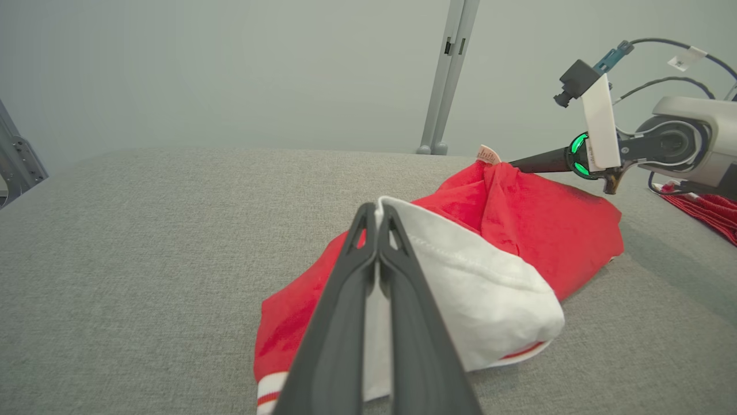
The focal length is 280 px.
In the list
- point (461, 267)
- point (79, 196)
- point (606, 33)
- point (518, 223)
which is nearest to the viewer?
point (461, 267)

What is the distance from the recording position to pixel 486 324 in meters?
0.125

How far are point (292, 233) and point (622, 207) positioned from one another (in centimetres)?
40.1

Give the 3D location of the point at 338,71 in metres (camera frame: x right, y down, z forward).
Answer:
(-0.060, -0.272, 0.610)

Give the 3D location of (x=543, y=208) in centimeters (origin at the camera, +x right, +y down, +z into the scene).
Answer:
(15.7, 1.0, 24.6)

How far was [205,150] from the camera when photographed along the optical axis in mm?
379

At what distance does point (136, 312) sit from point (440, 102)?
0.677 metres

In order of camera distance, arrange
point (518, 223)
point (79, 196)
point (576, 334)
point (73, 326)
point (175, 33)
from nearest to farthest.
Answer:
1. point (73, 326)
2. point (576, 334)
3. point (518, 223)
4. point (79, 196)
5. point (175, 33)

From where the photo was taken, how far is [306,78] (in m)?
0.609

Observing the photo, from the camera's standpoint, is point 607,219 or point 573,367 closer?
point 573,367

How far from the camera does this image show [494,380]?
0.553 ft

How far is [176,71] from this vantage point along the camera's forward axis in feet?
1.856

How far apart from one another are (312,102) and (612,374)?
2.094ft

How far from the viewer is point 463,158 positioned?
44.2 centimetres

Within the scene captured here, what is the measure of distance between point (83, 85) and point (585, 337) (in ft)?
2.918

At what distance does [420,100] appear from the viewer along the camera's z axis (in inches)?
26.42

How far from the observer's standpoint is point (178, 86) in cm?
58.3

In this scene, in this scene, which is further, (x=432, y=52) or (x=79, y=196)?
(x=432, y=52)

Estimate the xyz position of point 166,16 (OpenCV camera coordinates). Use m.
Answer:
(-0.375, -0.339, 0.511)

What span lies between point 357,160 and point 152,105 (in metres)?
0.520

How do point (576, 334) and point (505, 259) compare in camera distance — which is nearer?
point (505, 259)

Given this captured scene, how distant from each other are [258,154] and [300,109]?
30.4 centimetres

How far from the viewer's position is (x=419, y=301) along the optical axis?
0.218 ft
